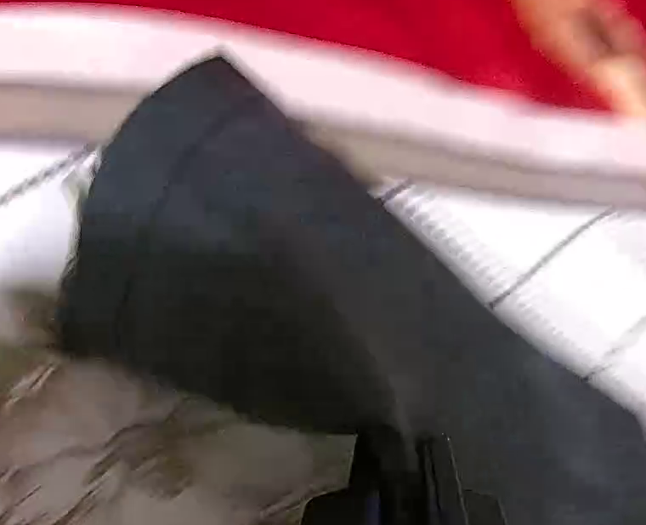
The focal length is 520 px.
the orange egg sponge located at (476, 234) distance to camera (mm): No orange egg sponge in view.
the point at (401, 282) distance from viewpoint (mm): 138
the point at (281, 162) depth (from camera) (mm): 128
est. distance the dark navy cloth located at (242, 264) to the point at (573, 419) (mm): 124
